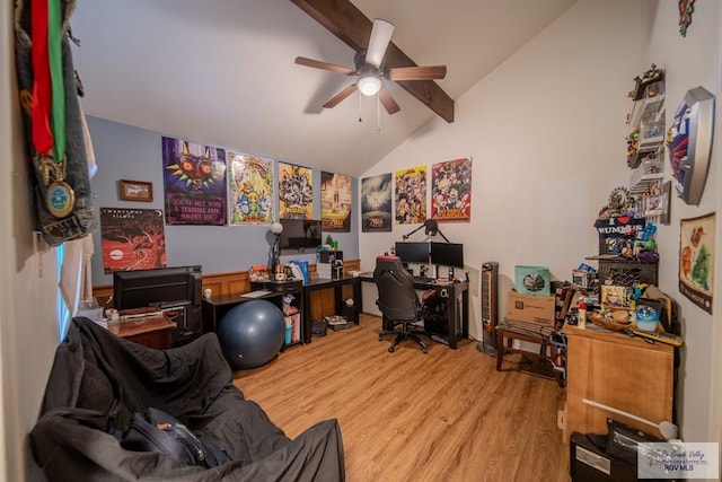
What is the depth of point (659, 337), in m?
1.200
